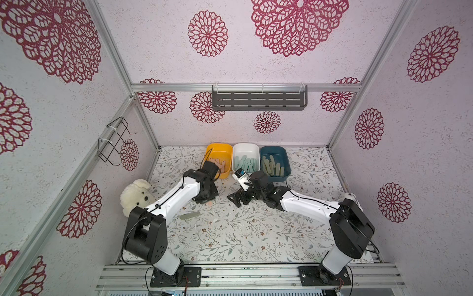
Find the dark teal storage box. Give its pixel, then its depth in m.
(280, 154), 1.163 m
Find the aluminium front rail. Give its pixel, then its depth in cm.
(144, 275), 70.9 cm
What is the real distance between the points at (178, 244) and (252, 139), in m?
0.77
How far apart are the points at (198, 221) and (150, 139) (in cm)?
64.3
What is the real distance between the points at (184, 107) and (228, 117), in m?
0.27
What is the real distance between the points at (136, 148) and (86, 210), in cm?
43.6
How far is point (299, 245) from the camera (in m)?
0.84
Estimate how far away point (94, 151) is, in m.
0.70
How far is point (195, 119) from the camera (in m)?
1.12
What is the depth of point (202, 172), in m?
0.70
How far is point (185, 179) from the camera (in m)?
0.60
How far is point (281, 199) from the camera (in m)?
0.62
